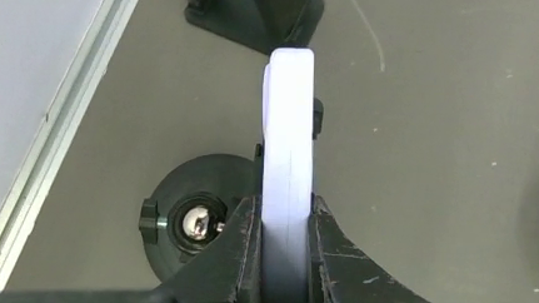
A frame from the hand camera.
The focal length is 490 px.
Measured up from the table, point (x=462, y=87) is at 0.0 inches.
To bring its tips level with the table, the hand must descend 10.1 inches.
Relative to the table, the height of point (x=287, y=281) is 11.2 inches.
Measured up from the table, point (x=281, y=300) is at 11.2 inches.
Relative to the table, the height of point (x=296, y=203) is 11.3 inches.
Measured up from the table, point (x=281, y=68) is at 11.2 inches.
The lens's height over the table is 15.9 inches.
